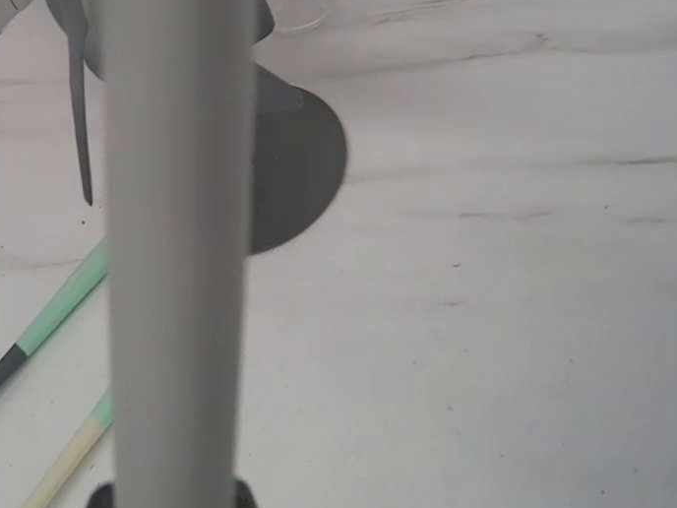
Between the surface at (443,305) and the surface at (303,52), the one closer to the camera is the surface at (443,305).
The surface at (362,154) sits 435mm from the camera.
The surface at (8,412) lies at roughly 382mm from the camera.
In camera coordinates, the surface at (454,226) has a depth of 397mm.
Measured point to point, the surface at (362,154) and the surface at (454,226) are 75mm apart.
The surface at (32,240) lies at a distance from the surface at (9,352) of about 87mm.
The distance from the camera to the surface at (9,352) is 395mm.
